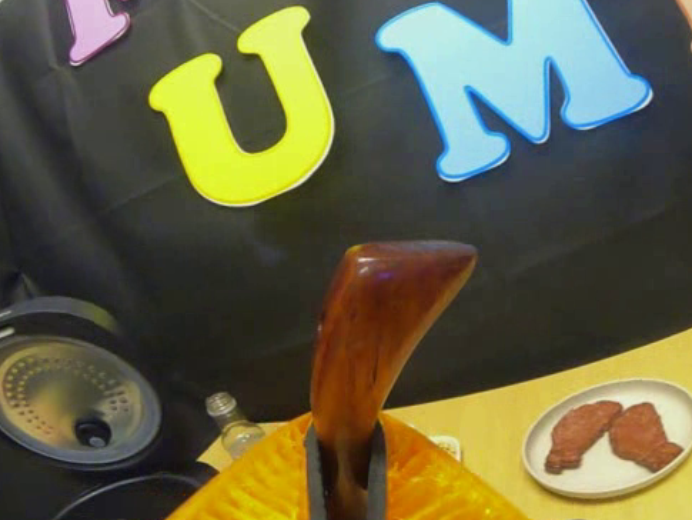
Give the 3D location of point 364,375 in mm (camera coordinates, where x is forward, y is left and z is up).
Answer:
(104, -4, -30)

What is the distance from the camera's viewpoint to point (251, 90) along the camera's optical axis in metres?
0.732

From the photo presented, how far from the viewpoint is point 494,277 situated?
70.4cm

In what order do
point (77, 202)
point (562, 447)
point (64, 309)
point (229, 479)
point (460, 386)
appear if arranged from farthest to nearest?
1. point (77, 202)
2. point (460, 386)
3. point (562, 447)
4. point (64, 309)
5. point (229, 479)

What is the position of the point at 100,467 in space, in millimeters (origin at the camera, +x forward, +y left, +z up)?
(414, 275, -274)

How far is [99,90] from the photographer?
0.812 m

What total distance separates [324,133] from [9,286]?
848 millimetres

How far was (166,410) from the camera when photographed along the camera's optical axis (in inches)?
17.04

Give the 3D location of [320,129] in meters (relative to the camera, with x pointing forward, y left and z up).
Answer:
(0.705, 0.042, 0.236)

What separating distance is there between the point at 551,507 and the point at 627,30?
765 millimetres

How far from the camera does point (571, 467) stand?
0.407 m

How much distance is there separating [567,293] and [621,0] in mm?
566

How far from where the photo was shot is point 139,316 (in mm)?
882

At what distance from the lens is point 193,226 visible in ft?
2.657

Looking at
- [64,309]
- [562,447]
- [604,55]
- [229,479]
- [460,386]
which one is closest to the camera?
[229,479]

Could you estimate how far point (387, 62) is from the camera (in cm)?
66.7

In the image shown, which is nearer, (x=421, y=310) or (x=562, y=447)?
(x=421, y=310)

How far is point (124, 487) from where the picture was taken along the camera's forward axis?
1.337 feet

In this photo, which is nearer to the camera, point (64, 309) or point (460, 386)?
point (64, 309)

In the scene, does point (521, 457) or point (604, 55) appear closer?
point (521, 457)

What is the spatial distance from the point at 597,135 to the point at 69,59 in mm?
1104

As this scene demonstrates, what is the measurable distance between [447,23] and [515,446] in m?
0.702

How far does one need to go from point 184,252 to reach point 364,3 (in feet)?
1.970
